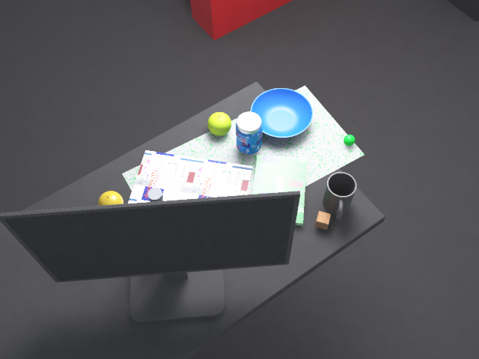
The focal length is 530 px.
**Question:** Determine the distance from the jar @ [248, 132] to the cube @ [322, 220]. Answer in a sentence.
**Answer:** From the jar @ [248, 132] to the cube @ [322, 220] it is 0.29 m.

**Question:** Give me the depth of the point at [194, 313]. Answer in a sentence.
**Answer:** The point at [194, 313] appears at a camera distance of 1.20 m.

**Question:** Which is the more distant of the cube @ [322, 220] and the bowl @ [283, 112]? Answer in a sentence.
**Answer:** Of the cube @ [322, 220] and the bowl @ [283, 112], the one with the larger depth is the bowl.

**Question:** Camera distance of the point at [149, 88]? Answer in a sentence.
**Answer:** The picture puts the point at [149, 88] at a depth of 2.61 m.

**Question:** Which object, the point at [178, 288] or the point at [211, 51], has more distance to the camera? Answer in a sentence.
**Answer:** Out of the point at [178, 288] and the point at [211, 51], the one further from the camera is the point at [211, 51].

**Question:** Which has the larger distance to the camera, the monitor @ [162, 247] or the jar @ [248, 132]? Answer in a sentence.
**Answer:** Comparing the jar @ [248, 132] and the monitor @ [162, 247], the more distant object is the jar.

